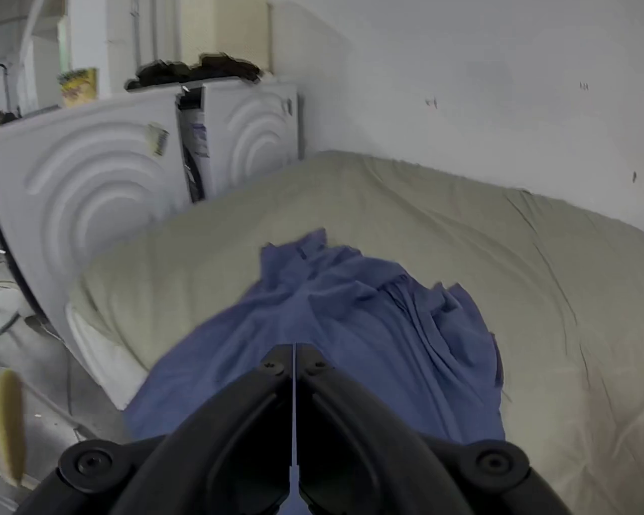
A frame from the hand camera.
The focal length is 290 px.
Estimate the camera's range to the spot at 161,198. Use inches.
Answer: 28.4 inches.
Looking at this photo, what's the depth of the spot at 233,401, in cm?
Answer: 7.2 centimeters.
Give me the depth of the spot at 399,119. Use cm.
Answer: 110.4 centimeters.
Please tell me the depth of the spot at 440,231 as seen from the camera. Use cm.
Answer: 57.4 centimeters.
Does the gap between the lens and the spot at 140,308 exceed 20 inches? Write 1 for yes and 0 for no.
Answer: 0
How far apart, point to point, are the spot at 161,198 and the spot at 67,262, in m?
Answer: 0.333 meters.
